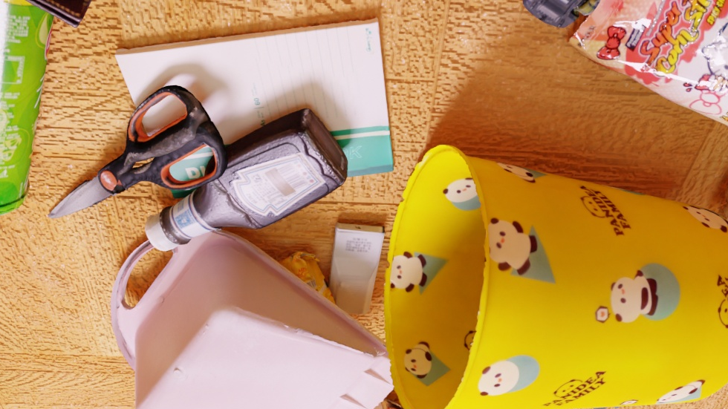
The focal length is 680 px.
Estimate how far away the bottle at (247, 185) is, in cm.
60.4
